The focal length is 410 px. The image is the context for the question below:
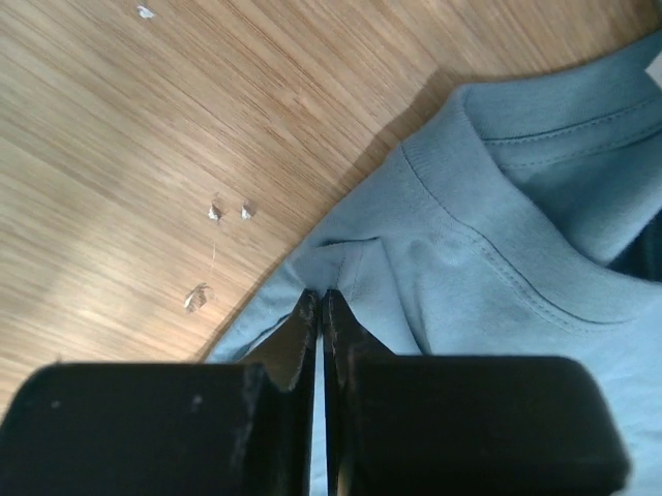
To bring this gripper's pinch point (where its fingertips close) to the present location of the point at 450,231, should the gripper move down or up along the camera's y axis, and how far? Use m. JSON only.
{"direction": "up", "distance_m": 0.025}

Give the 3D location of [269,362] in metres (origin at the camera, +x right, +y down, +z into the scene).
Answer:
(-0.013, 0.023, 0.083)

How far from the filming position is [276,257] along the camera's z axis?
0.152 metres

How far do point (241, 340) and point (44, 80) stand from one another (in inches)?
4.45

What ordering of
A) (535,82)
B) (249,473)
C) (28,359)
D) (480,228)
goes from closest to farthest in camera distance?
1. (249,473)
2. (535,82)
3. (480,228)
4. (28,359)

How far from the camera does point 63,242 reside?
0.141 meters

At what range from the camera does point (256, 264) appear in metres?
0.153

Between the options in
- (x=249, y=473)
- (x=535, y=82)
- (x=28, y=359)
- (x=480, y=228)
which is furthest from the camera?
(x=28, y=359)

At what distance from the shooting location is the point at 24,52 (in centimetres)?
10.5

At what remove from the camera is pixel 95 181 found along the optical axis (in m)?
0.128

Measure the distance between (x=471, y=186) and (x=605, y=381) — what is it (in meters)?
0.158

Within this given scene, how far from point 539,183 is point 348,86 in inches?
2.93

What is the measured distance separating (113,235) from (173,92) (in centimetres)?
5.7

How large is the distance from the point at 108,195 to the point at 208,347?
8.0 centimetres

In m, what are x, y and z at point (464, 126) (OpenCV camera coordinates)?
(0.040, -0.037, 0.122)

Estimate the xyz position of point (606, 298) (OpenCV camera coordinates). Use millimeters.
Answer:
(101, 18, 148)

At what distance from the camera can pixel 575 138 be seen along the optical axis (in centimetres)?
13.1

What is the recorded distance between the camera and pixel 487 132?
129mm

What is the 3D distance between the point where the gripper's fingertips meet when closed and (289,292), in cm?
1.5

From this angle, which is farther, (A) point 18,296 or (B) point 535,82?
(A) point 18,296

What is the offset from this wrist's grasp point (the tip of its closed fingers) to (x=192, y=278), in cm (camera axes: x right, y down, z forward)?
(-5.0, -0.7, 0.6)

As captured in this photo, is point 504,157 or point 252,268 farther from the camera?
point 252,268

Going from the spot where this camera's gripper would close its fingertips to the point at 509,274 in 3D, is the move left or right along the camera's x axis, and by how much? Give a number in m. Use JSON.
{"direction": "right", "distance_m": 0.070}

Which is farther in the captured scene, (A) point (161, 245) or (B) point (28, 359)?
(B) point (28, 359)

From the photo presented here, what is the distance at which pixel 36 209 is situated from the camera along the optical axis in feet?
0.434

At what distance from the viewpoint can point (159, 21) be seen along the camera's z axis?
10.3 centimetres
